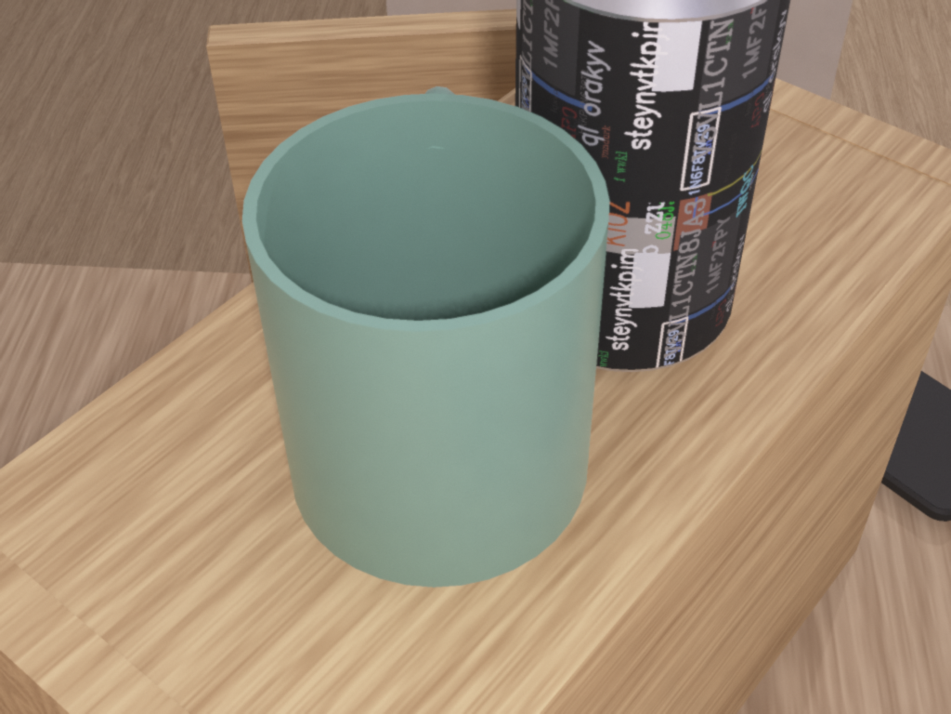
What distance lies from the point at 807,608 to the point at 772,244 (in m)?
0.205

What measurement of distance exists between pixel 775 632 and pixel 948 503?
133mm

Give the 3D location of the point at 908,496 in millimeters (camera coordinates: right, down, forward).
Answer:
(202, 65, 591)

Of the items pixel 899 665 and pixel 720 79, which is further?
pixel 899 665

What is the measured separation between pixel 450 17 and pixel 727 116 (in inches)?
8.66

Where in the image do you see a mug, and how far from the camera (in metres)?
(432,401), 0.265 metres

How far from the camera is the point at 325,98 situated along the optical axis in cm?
50.7

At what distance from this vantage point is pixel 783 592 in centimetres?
47.6

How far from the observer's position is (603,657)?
1.031ft

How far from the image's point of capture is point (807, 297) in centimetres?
38.6

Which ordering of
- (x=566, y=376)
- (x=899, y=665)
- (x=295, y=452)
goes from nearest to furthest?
(x=566, y=376) < (x=295, y=452) < (x=899, y=665)

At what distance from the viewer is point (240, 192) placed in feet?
1.765

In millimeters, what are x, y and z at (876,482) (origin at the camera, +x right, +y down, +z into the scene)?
(167, 52, 529)

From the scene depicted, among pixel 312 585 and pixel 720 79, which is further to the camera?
pixel 312 585

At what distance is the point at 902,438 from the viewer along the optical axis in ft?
2.004

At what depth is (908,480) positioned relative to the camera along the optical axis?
1.947 feet

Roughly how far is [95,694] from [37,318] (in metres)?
0.428

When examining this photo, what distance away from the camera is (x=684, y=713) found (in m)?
0.433
